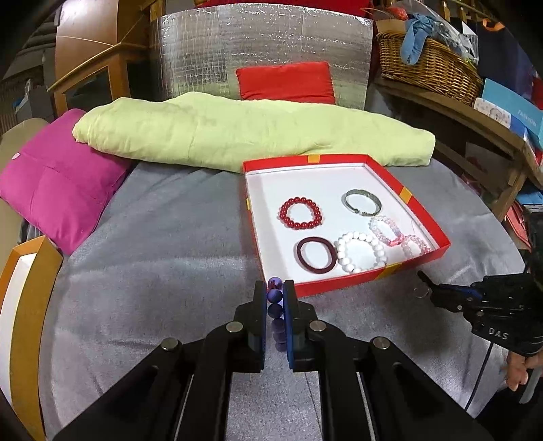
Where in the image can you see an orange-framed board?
(20, 305)

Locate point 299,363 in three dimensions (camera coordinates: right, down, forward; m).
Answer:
(0.011, 0.049, 0.067)

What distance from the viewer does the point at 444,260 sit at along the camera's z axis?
0.228 meters

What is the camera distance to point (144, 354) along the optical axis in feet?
0.496

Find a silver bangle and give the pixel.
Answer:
(361, 203)

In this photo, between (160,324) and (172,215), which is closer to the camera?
(160,324)

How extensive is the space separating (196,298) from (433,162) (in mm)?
711

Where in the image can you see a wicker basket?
(428, 64)

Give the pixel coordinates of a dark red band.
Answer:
(316,254)

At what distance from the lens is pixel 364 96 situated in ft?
2.599

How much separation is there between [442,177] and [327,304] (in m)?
0.539

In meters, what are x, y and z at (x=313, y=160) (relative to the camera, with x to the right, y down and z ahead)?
(0.083, -0.142, 0.385)

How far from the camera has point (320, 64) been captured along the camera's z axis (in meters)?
0.683

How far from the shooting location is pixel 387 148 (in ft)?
1.342

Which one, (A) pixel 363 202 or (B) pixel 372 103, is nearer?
(A) pixel 363 202

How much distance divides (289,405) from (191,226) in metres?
0.252

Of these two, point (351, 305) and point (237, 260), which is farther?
point (237, 260)

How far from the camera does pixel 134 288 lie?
207 millimetres

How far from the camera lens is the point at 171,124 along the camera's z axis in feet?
1.030

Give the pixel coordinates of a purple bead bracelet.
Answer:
(275,299)

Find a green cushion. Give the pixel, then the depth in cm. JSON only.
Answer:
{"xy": [238, 132], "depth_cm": 35.3}

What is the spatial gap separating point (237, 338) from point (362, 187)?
13.75 inches

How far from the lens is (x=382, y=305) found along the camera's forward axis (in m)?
0.192
